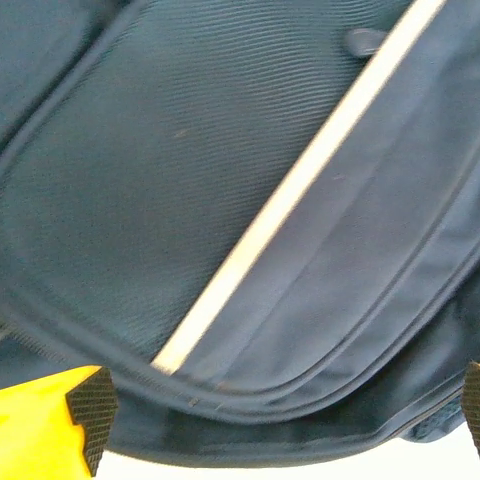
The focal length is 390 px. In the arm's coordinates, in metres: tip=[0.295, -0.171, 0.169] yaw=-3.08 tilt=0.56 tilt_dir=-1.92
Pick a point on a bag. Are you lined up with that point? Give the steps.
Bag: at (274, 210)
Where the gripper would land: (248, 336)
Gap right in the image: about 0.010 m
Gap up in the image: about 0.050 m
Image right, in the arm's axes = (cos(yaw), sin(yaw)) = (cos(-3.08), sin(-3.08)) = (-0.998, -0.062)
Image up, in the arm's axes = (-sin(yaw), cos(yaw)) = (0.062, -0.998)
Move = gap right * image right + gap up * image up = 0.010 * (-0.998, -0.062) + 0.050 * (0.062, -0.998) = (-0.007, -0.051) m
Goal = tip + move = (0.295, -0.171) + (-0.007, -0.051) = (0.288, -0.222) m
Length of the move = sqrt((-0.007)^2 + (-0.051)^2) = 0.051 m
Lined up (within 0.02 m)? 0.051 >= 0.02, so no
